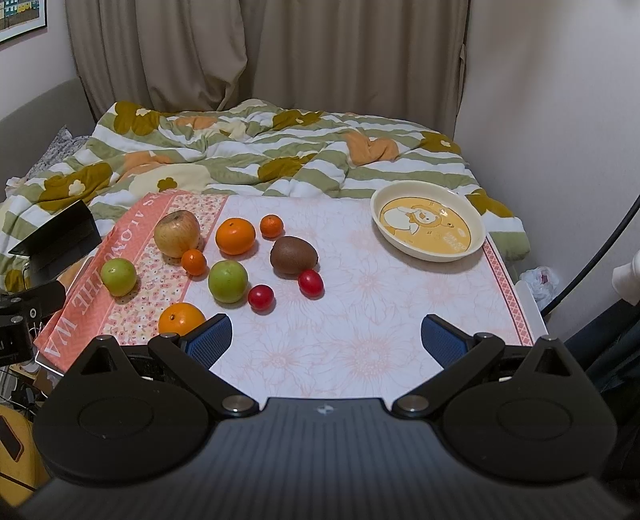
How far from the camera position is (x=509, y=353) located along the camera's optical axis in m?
0.077

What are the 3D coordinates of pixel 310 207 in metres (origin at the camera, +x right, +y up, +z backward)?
(-0.022, 0.067, -0.518)

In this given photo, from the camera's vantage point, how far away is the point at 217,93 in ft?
4.412

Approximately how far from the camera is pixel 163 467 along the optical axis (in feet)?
0.112

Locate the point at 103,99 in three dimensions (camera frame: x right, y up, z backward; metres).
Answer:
(-1.274, 0.847, -1.220)

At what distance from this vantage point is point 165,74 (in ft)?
3.897

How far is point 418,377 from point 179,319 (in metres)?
0.271

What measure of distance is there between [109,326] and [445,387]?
16.35 inches

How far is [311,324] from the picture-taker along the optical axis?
349 millimetres

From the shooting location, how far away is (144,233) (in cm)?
45.1

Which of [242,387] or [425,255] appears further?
[425,255]

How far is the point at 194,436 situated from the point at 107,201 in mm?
1048

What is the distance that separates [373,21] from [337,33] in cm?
19.3

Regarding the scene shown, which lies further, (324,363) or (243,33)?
(243,33)

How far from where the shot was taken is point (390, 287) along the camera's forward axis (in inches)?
15.62

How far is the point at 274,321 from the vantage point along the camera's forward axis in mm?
351

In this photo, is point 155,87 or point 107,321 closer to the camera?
point 107,321
